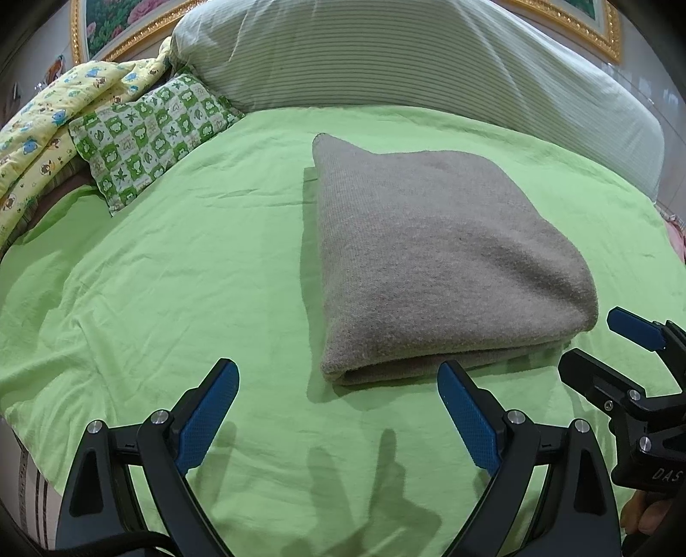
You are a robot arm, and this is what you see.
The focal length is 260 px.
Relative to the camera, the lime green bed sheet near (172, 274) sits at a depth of 9.4 inches.
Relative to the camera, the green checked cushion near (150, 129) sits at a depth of 14.5 inches.
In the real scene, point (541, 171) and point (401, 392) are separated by 19.9 inches, point to point.
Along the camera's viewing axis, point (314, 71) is 17.2 inches out.
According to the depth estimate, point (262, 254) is 10.3 inches from the camera.
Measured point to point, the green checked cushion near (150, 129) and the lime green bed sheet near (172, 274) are 15.4 inches apart.
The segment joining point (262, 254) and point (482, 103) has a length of 20.0 inches.
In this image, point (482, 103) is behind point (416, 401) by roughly 8.6 inches.
